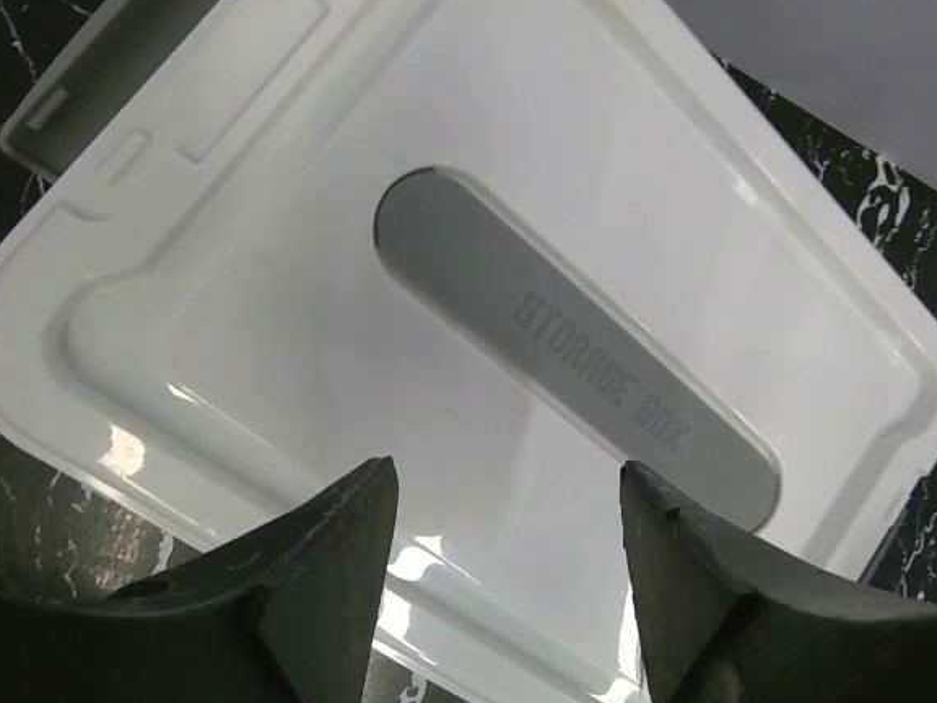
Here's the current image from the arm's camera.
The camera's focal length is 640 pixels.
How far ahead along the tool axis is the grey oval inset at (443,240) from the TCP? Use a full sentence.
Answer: Moving straight along its axis, the tool tip reaches the level of the grey oval inset after 6.6 cm.
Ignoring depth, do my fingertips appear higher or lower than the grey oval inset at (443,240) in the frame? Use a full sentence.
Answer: The fingertips are lower in the frame.
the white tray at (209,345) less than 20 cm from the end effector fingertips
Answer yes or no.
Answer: Yes.
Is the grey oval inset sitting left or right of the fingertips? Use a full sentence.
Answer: The grey oval inset is positioned to the gripper's left.
